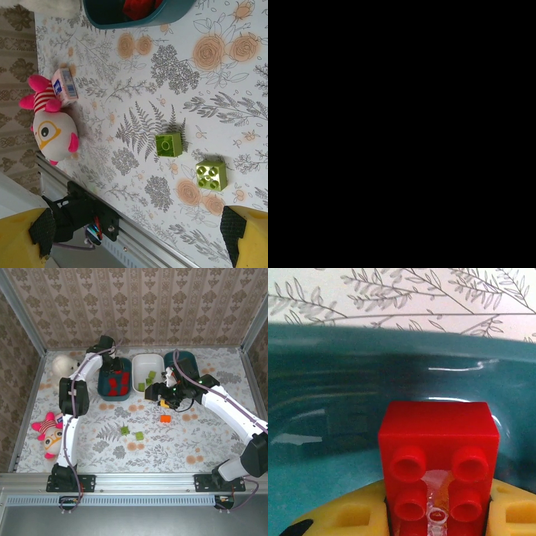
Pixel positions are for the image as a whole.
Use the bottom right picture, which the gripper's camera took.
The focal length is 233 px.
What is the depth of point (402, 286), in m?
0.117
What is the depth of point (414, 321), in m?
0.120
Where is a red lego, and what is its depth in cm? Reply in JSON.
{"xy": [439, 461], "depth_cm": 6.1}
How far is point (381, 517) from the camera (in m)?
0.067
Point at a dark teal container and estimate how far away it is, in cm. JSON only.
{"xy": [311, 461], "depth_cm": 10.5}
